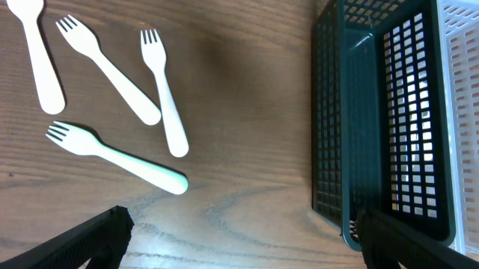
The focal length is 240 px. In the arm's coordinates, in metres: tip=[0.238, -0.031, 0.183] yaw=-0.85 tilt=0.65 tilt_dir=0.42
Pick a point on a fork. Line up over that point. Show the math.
Fork: at (72, 137)
Spot straight below the gripper: (203, 189)
Offset right in the picture ≈ -0.140 m
Offset up in the picture ≈ 0.054 m
Picture right, in the arm's axes = (cos(yaw), sin(yaw)) = (cos(-0.85), sin(-0.85)) = (0.660, -0.751)
Picture up, in the arm's axes = (-sin(yaw), cos(yaw)) = (0.751, 0.660)
Move = offset right × picture right + offset up × picture up = -0.140 × (0.660, -0.751) + 0.054 × (0.751, 0.660) = (-0.052, 0.141) m
New position = tip + move = (0.238, -0.031) + (-0.052, 0.141) = (0.186, 0.110) m
Length of the move = √((-0.052)² + 0.141²) = 0.150 m
Lined up already (within 0.02 m)? 0.150 ≥ 0.02, so no
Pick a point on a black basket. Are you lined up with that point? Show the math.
Black basket: at (382, 168)
Spot straight below the gripper: (203, 189)
Offset right in the picture ≈ 0.236 m
Offset up in the picture ≈ 0.027 m
Picture right, in the arm's axes = (cos(yaw), sin(yaw)) = (cos(-0.85), sin(-0.85)) = (0.660, -0.751)
Picture up, in the arm's axes = (-sin(yaw), cos(yaw)) = (0.751, 0.660)
Move = offset right × picture right + offset up × picture up = 0.236 × (0.660, -0.751) + 0.027 × (0.751, 0.660) = (0.176, -0.159) m
New position = tip + move = (0.238, -0.031) + (0.176, -0.159) = (0.414, -0.190) m
Length of the move = √(0.176² + (-0.159)²) = 0.237 m
Lined up (within 0.02 m)? 0.237 ≥ 0.02, so no
